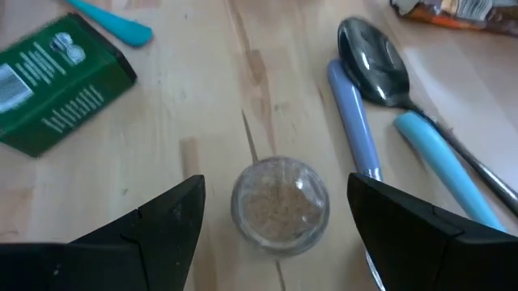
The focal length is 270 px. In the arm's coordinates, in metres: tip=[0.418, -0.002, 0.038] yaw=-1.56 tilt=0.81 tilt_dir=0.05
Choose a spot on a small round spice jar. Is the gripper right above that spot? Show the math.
Small round spice jar: pixel (295, 215)
Spot straight below the gripper: (282, 193)
Offset right in the image: about 0.005 m
Offset up in the image: about -0.009 m
Image right, in the arm's axes = (cos(yaw), sin(yaw)) = (cos(-1.56), sin(-1.56)) = (0.011, -1.000)
Image up, in the arm's axes = (-sin(yaw), cos(yaw)) = (1.000, 0.011)
Move = offset right * image right + offset up * image up = 0.005 * (0.011, -1.000) + (-0.009) * (1.000, 0.011) = (-0.009, -0.005) m
Goal = tip + move = (0.418, -0.002) + (-0.009, -0.005) = (0.409, -0.007) m
Distance to move = sqrt((-0.009)^2 + (-0.005)^2) = 0.010 m
Lined up (within 0.02 m)? 0.010 < 0.02, so yes
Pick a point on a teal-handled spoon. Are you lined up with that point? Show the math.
Teal-handled spoon: pixel (130, 31)
Spot straight below the gripper: (282, 193)
Offset right in the image: about -0.110 m
Offset up in the image: about 0.134 m
Image right, in the arm's axes = (cos(yaw), sin(yaw)) = (cos(-1.56), sin(-1.56)) = (0.011, -1.000)
Image up, in the arm's axes = (-sin(yaw), cos(yaw)) = (1.000, 0.011)
Move = offset right * image right + offset up * image up = -0.110 * (0.011, -1.000) + 0.134 * (1.000, 0.011) = (0.133, 0.111) m
Goal = tip + move = (0.418, -0.002) + (0.133, 0.111) = (0.551, 0.109) m
Distance to move = sqrt(0.133^2 + 0.111^2) = 0.173 m
Lined up (within 0.02 m)? 0.173 >= 0.02, so no
